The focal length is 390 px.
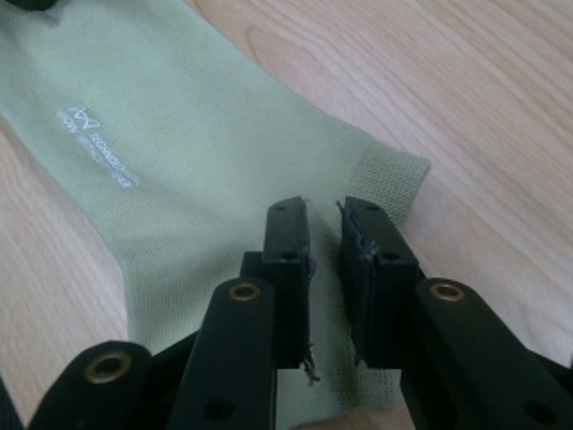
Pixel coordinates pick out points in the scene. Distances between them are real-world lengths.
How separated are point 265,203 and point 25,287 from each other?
7.9 cm

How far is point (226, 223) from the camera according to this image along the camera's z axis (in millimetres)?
96

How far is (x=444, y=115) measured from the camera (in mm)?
127

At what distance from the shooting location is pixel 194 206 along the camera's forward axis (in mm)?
98

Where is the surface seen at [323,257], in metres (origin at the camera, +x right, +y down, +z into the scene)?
(0.009, 0.010, 0.095)

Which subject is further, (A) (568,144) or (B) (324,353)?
(A) (568,144)

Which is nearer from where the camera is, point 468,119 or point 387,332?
point 387,332

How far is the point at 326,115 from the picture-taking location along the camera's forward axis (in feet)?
0.388

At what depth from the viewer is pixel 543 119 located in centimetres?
12.6

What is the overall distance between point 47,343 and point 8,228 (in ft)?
0.131

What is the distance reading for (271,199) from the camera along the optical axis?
99 mm

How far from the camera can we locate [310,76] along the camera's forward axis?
0.135 m

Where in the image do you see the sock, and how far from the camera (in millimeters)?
(174, 151), 108 millimeters

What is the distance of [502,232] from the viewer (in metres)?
0.115

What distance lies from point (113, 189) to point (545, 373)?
96mm

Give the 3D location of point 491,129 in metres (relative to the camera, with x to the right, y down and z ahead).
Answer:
(0.066, -0.027, 0.125)

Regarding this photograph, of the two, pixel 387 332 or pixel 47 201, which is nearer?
pixel 387 332

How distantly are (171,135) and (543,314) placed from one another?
0.378 ft

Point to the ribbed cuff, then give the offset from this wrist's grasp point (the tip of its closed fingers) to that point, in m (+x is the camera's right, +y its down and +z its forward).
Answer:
(393, 174), offset (0.019, -0.017, -0.013)
